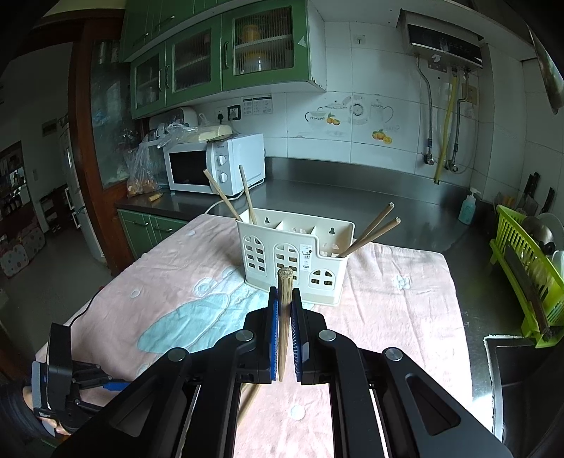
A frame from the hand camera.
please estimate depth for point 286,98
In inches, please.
Around 36.7 in.
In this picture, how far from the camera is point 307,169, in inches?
Its depth is about 42.5 in.
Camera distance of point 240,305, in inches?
About 15.3 in from the camera.
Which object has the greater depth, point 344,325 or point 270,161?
Point 270,161 lies farther out.
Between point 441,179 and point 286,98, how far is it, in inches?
Straight line: 34.4 in.
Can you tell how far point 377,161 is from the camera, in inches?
36.9 in or so.
